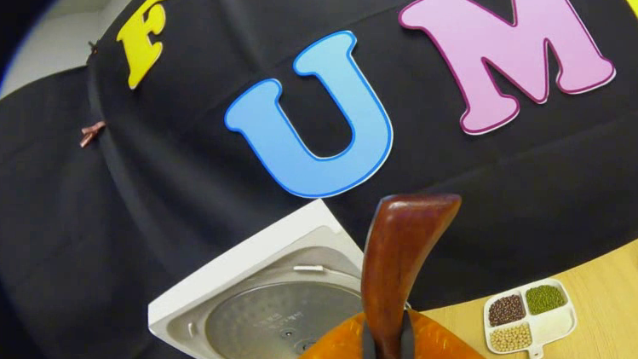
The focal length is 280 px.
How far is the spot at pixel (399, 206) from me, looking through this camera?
Looking through the camera, the spot at pixel (399, 206) is about 9.1 centimetres away.
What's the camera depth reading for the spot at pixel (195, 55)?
The range from the camera to the spot at pixel (195, 55) is 52.9 centimetres.
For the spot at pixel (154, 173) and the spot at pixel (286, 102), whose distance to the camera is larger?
When the spot at pixel (154, 173) and the spot at pixel (286, 102) are compared by camera distance, the farther is the spot at pixel (154, 173).
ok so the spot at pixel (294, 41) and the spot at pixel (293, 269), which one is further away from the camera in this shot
Out of the spot at pixel (294, 41) and the spot at pixel (293, 269), the one further from the camera is the spot at pixel (294, 41).
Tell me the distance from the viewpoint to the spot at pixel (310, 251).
From the lens, the spot at pixel (310, 251) is about 19.1 centimetres away.
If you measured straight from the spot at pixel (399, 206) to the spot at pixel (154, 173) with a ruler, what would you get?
The direct distance between the spot at pixel (399, 206) and the spot at pixel (154, 173) works out to 69.2 centimetres.
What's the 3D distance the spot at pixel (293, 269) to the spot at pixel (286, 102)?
A string stretched from the spot at pixel (293, 269) to the spot at pixel (286, 102) would measure 39.9 centimetres.
